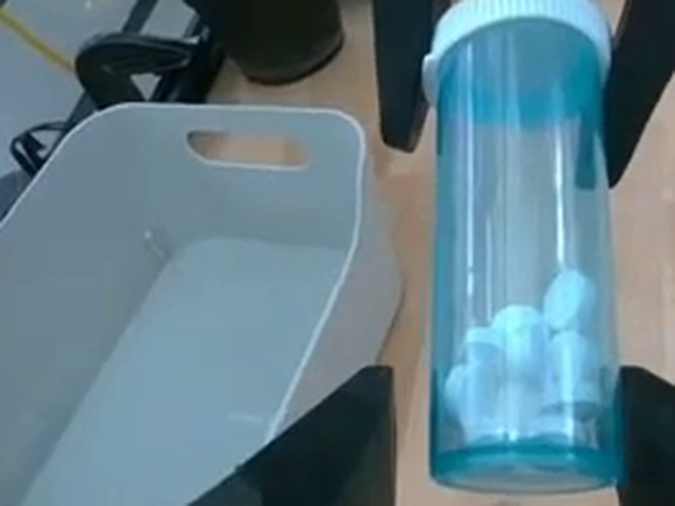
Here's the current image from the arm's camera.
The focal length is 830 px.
Operator: How far off is point (328, 461) from point (190, 420) in inches? Round it.
Robot: 11 inches.
Operator: How far off is point (152, 364) from point (62, 210) in inches? Round it.
Robot: 3 inches.
Operator: How far off is point (39, 123) from point (374, 226) in inches? Round it.
Robot: 80 inches.
Operator: How far off is point (190, 420) from whoever took this picture in inches? Round it.
Robot: 13 inches.
Operator: How much distance separates the camera from point (62, 210) in inches? Round it.
Robot: 14 inches.
Operator: Give me the range from the camera to point (152, 364). Measure in inches. Round it.
Robot: 14 inches.
Operator: Between point (328, 461) and point (39, 123), which is at greater depth?
Robot: Point (39, 123).
